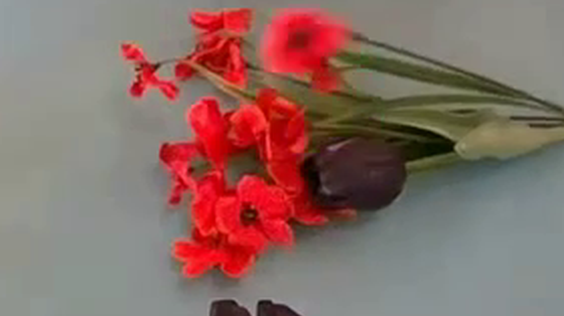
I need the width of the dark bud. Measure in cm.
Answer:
4.7 cm
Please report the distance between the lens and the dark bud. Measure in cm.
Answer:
28.6 cm
